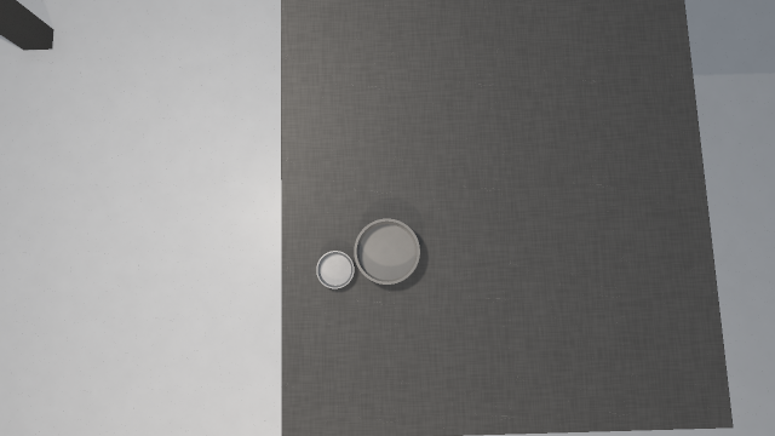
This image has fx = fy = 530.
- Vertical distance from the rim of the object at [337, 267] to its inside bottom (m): 0.008
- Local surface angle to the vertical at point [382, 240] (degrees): 90
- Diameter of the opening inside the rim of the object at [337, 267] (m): 0.065
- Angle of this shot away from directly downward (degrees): 8
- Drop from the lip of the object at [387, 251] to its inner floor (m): 0.015
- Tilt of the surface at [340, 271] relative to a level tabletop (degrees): 0
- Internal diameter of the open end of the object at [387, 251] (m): 0.111
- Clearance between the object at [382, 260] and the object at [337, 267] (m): 0.007
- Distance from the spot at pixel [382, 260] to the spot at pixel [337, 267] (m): 0.084
